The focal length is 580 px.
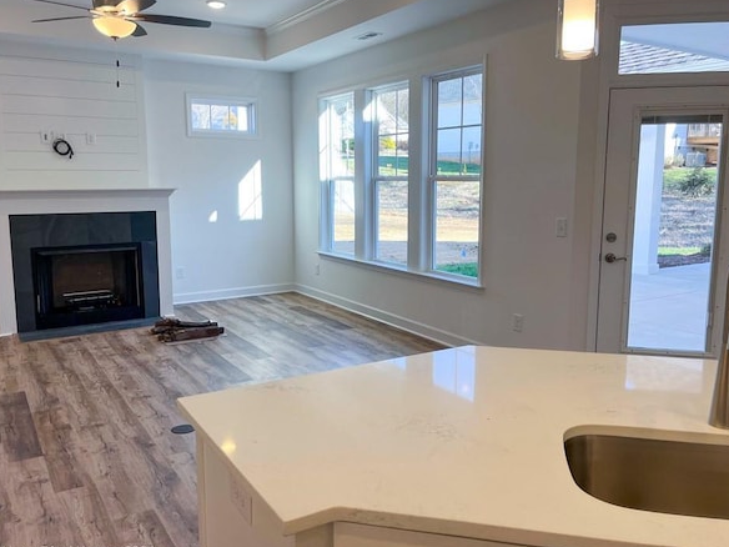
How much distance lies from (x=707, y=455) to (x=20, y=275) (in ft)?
18.6

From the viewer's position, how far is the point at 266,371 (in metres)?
4.36

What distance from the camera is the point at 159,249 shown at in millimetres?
6021

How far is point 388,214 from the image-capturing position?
228 inches

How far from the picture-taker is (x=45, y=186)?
5.68m

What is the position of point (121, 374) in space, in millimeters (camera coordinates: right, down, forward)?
(-1800, 744, 4346)

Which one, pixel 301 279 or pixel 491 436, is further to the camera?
pixel 301 279

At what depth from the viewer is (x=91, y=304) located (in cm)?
586

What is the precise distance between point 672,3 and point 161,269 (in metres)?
4.98

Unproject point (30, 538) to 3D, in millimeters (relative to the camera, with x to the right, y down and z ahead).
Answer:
(-1329, 1055, 2347)

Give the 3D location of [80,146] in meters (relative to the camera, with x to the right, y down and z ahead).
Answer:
(-2.84, -1.27, 5.82)

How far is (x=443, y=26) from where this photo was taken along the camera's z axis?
4.69m

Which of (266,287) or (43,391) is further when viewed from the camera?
(266,287)

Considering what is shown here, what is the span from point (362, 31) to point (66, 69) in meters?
2.97

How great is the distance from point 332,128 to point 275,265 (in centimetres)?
186

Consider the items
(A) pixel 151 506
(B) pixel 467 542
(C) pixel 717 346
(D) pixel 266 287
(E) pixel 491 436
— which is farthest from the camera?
(D) pixel 266 287

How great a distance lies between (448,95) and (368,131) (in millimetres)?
1196

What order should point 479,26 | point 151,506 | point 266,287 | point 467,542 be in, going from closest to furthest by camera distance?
point 467,542
point 151,506
point 479,26
point 266,287

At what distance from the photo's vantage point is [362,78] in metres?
5.73

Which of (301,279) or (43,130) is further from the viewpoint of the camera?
(301,279)

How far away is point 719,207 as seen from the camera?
11.7 ft

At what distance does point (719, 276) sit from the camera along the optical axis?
363 cm

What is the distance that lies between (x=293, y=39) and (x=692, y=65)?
141 inches
